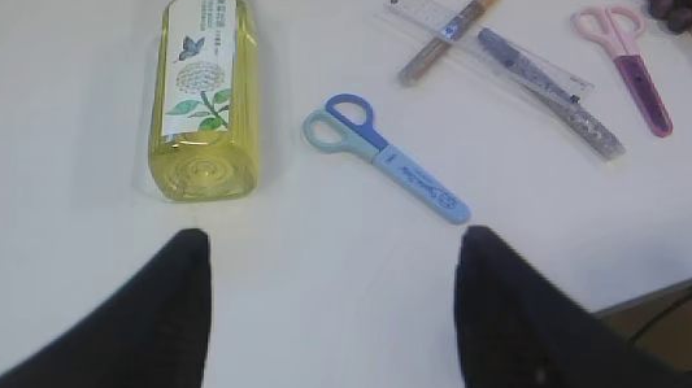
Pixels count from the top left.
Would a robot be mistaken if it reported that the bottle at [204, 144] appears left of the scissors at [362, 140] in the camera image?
no
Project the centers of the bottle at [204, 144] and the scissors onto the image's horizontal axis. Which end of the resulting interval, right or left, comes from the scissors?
right
